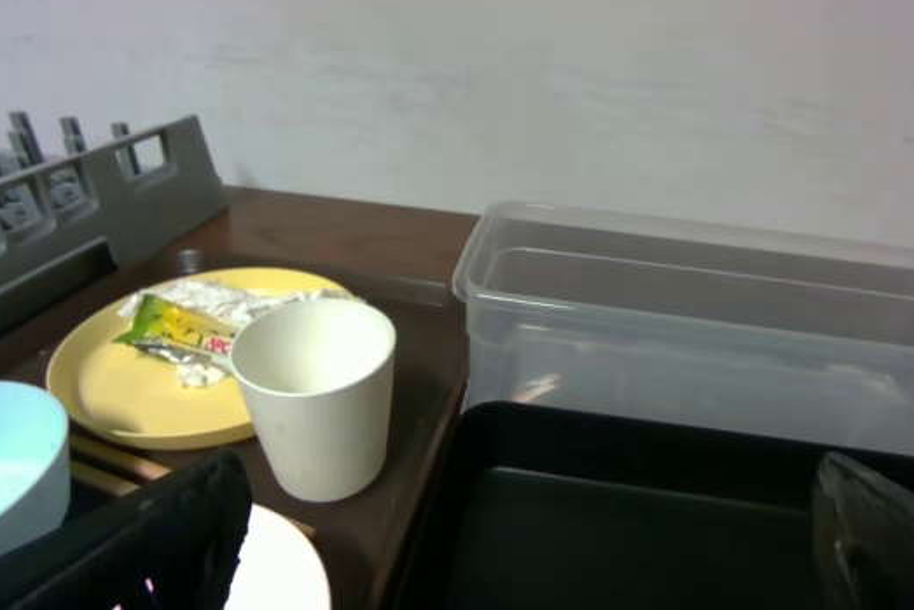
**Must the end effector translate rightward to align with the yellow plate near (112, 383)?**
No.

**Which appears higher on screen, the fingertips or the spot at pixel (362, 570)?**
The fingertips.

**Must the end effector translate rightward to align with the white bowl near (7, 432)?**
No.

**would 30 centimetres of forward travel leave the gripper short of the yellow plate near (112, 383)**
No.

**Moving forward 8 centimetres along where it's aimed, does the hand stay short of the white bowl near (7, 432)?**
Yes.

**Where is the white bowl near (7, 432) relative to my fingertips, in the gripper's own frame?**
Left: 25.8 centimetres; down: 11.0 centimetres; forward: 15.3 centimetres.

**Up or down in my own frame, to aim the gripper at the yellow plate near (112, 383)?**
Down.

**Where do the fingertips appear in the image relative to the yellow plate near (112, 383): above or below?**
Below.

